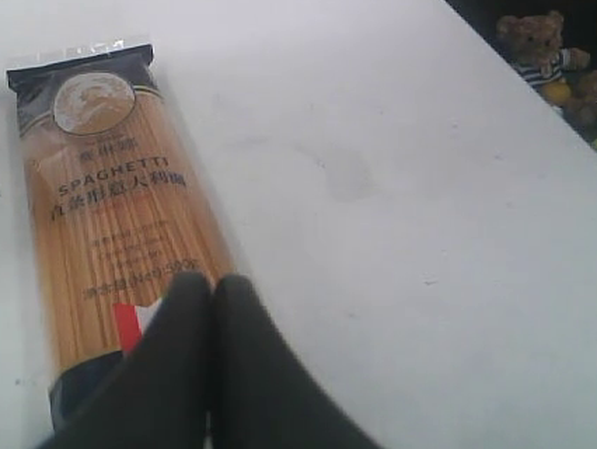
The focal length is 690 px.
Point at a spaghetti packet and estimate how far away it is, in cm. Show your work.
Position in the image: (122, 219)
Edges: (34, 244), (214, 219)
Size in the image = √((214 − 34)² + (244 − 219)²) = 182 px
Physical size ≈ 9.1 cm
Depth = focal length × physical size ÷ size in the image = 690 × 9.1 ÷ 182 = 34.5 cm
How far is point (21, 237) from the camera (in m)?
0.373
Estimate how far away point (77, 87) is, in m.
0.436
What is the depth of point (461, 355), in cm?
29.5
